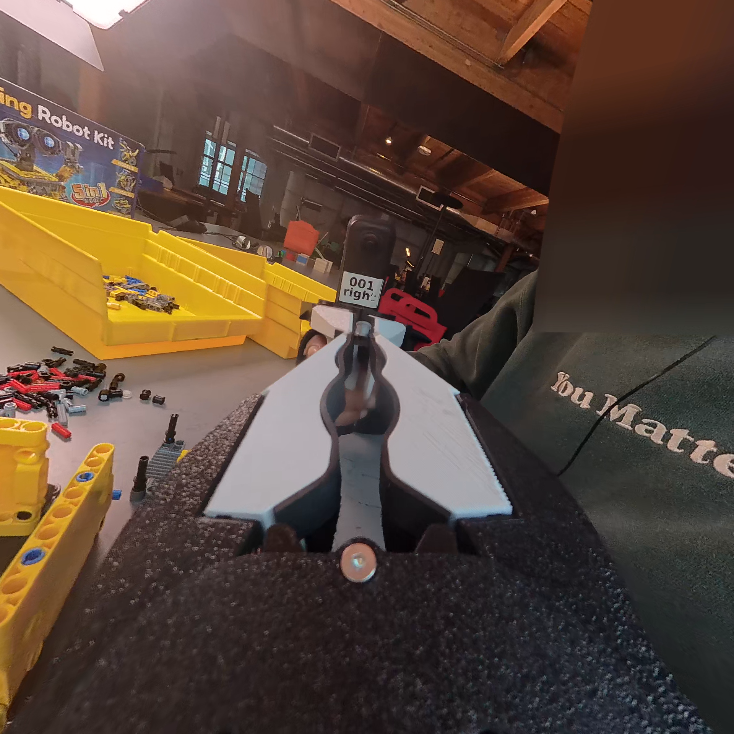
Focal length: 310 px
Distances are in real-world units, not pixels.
Input: Estimate the distance that separates the spot at (413, 379) and the spot at (442, 115).
Output: 436 centimeters
Input: Estimate how far the spot at (523, 12) lies from the spot at (418, 444) in the physical scene.
Output: 459 centimeters
Input: Range to the spot at (523, 12)?
Output: 288 centimeters
Input: The spot at (528, 164) — depth?
Output: 363 centimeters
Input: Camera distance of the spot at (446, 78)?
Output: 326 centimeters
